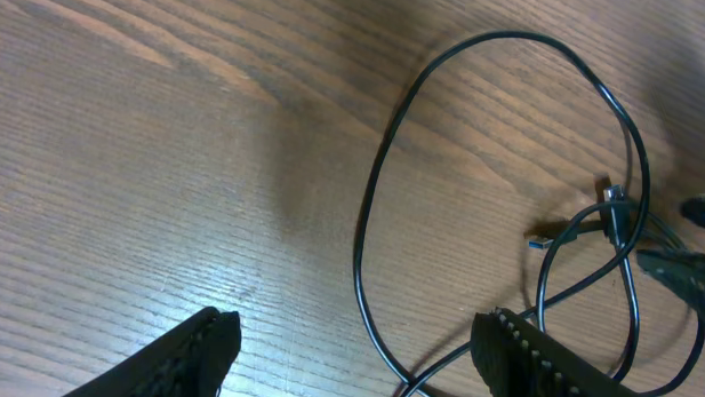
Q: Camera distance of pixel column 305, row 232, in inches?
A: 8.6in
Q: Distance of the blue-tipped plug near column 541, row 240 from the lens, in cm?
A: 24.7cm
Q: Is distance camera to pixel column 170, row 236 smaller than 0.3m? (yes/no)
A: yes
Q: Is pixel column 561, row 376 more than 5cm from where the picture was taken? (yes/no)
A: yes
